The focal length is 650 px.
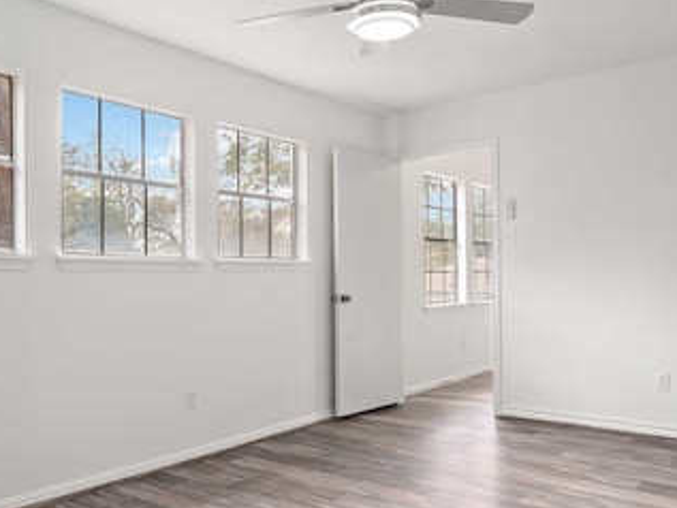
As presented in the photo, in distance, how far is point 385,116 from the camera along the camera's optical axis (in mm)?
6311

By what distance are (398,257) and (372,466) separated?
8.37 feet

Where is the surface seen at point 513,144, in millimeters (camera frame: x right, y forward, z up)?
(1420, 5595, 891)

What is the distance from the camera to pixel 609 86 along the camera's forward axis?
16.9 ft

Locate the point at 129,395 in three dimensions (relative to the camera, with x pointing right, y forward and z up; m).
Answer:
(-1.28, 3.78, -0.87)

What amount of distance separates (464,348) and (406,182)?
2.20 meters

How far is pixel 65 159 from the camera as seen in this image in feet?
11.8

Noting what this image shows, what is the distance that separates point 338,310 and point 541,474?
2.16 metres

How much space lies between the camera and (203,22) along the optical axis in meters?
3.86

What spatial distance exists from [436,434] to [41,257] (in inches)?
122

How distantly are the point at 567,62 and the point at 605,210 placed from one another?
44.8 inches

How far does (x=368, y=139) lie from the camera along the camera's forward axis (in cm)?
615

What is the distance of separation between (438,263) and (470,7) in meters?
4.80

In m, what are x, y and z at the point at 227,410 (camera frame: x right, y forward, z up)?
(-0.80, 4.46, -1.12)

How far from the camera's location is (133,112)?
13.2ft

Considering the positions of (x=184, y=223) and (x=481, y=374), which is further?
(x=481, y=374)

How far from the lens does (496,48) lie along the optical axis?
4512 millimetres

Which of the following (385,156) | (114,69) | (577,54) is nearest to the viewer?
(114,69)

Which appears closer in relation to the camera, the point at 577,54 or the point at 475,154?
the point at 577,54

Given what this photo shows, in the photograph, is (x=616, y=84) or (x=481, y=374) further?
(x=481, y=374)

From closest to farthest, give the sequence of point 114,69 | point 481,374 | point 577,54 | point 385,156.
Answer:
point 114,69, point 577,54, point 385,156, point 481,374

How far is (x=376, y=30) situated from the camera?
9.51 feet

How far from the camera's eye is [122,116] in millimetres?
3968
